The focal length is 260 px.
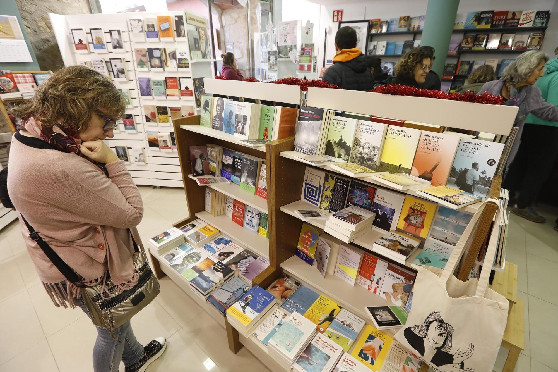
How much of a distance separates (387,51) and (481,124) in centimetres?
544

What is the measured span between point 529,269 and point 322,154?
8.78 feet

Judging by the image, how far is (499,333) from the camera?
0.90 m

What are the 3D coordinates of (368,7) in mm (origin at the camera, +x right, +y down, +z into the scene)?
(1958, -3914, 5801)

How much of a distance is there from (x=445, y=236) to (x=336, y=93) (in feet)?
3.24

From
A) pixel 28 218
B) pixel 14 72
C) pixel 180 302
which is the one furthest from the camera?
pixel 14 72

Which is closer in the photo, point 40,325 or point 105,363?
point 105,363

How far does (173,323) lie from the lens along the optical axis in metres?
2.14

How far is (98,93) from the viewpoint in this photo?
1.05 meters

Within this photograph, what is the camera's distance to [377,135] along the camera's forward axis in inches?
54.9

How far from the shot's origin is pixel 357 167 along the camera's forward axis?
1378 millimetres

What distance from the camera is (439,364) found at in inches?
41.6

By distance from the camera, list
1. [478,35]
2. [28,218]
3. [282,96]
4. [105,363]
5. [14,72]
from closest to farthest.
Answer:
[28,218]
[105,363]
[282,96]
[14,72]
[478,35]

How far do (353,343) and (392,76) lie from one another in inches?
199

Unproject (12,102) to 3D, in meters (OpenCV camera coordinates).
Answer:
(-3.35, -1.05, 3.33)

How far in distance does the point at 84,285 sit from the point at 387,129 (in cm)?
163

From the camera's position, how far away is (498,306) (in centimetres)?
89

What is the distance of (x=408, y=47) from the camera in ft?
17.6

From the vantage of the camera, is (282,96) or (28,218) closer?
(28,218)

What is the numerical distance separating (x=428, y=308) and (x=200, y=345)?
165 centimetres

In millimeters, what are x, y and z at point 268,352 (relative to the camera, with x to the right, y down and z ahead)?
(-60, 953, 1522)

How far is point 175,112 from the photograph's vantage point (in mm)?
3703

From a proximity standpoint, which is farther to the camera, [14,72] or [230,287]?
[14,72]
